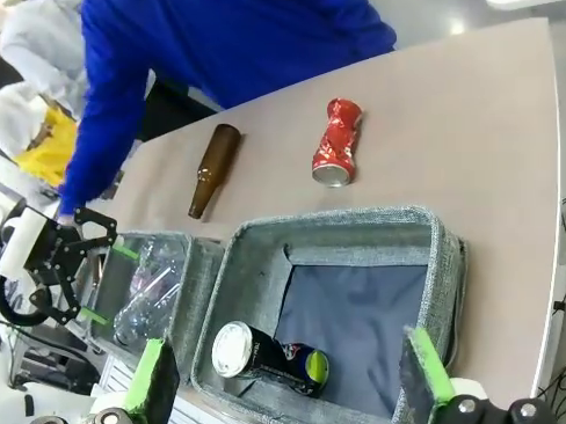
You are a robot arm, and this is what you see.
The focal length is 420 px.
### the point at column 100, row 86 vs the point at column 553, row 324, which is further away
Reply in plain English.
As for the point at column 100, row 86 and the point at column 553, row 324, the farther away is the point at column 553, row 324.

### In this picture, how far from the camera is the point at column 440, row 315? Reply in plain English.
Along the camera's viewing axis, the point at column 440, row 315 is 0.330m out.

### Checking: how far is the point at column 368, row 257 from my camera right now? Reply in plain English.
As far as I can tell, the point at column 368, row 257 is 0.474m from the camera.

### So how far away from us is the point at column 394, row 5 in this picture? Reply in plain English.
The scene depth at the point at column 394, row 5 is 2.219m.

### Can you tell if the point at column 81, row 300 is more than 0.5m away from the camera?
yep

### What depth does the camera see the point at column 309, row 365 at? Reply in plain English.
Looking through the camera, the point at column 309, row 365 is about 0.425m away.

